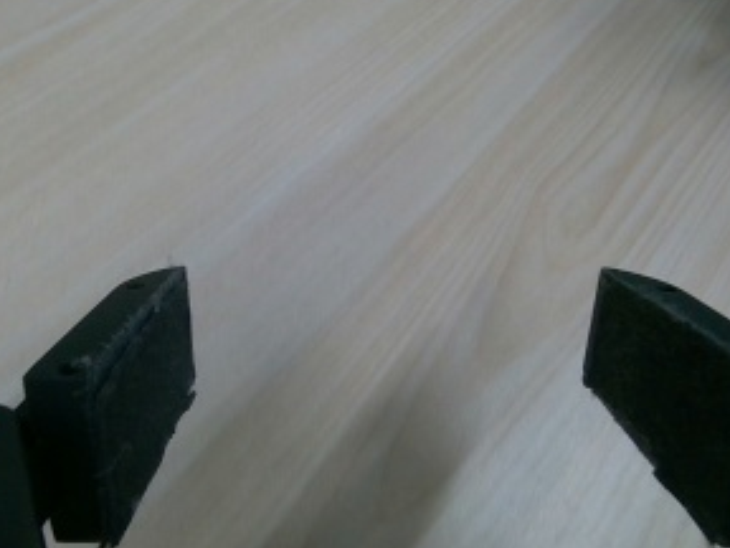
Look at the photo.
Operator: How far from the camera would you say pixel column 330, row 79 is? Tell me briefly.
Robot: Around 17.4cm.
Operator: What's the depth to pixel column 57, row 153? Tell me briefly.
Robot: Estimated at 14.5cm.
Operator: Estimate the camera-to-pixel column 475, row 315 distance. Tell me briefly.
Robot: 14.6cm from the camera.
